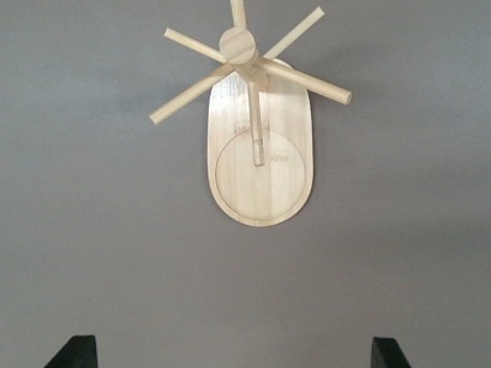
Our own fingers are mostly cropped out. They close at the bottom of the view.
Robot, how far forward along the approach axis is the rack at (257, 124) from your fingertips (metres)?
0.295
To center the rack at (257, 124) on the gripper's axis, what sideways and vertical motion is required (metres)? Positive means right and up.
[0.004, 0.099]
